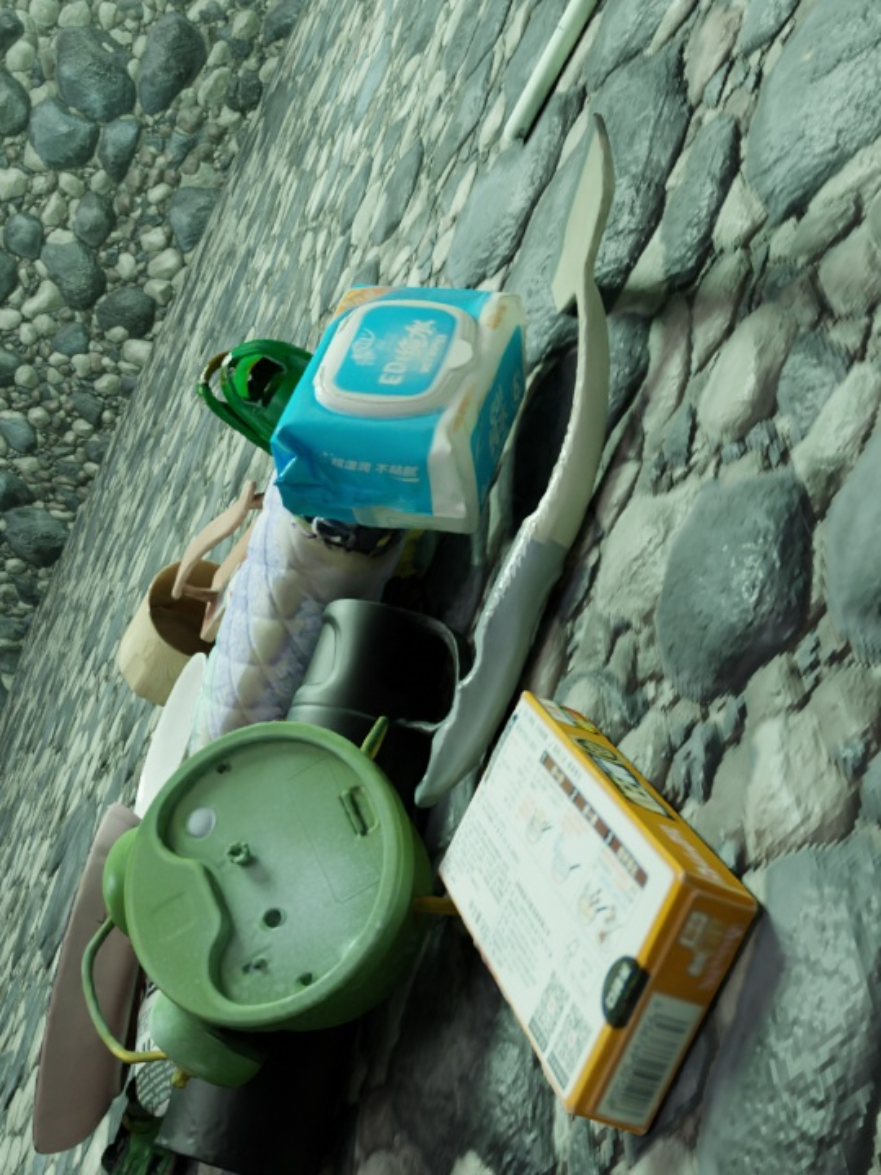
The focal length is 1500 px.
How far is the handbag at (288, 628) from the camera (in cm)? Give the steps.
Edges: (287, 509), (193, 751)
True span: about 13.6 cm
Apparent span = sqrt((287 - 193)^2 + (751 - 509)^2) = 260 px
Depth = focal length * true span / apparent span = 1500 * 13.6 / 260 = 78.5 cm
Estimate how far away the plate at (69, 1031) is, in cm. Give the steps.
Edges: (122, 803), (69, 1148)
True span: about 19.5 cm
Apparent span = sqrt((122 - 69)^2 + (1148 - 803)^2) = 349 px
Depth = focal length * true span / apparent span = 1500 * 19.5 / 349 = 83.8 cm
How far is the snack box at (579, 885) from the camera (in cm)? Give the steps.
Edges: (526, 693), (646, 1132)
True span: about 14.1 cm
Apparent span = sqrt((646 - 526)^2 + (1132 - 693)^2) = 455 px
Depth = focal length * true span / apparent span = 1500 * 14.1 / 455 = 46.5 cm
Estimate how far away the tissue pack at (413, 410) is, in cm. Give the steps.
Edges: (280, 415), (518, 413)
True span: about 10.8 cm
Apparent span = sqrt((518 - 280)^2 + (415 - 413)^2) = 238 px
Depth = focal length * true span / apparent span = 1500 * 10.8 / 238 = 68.1 cm
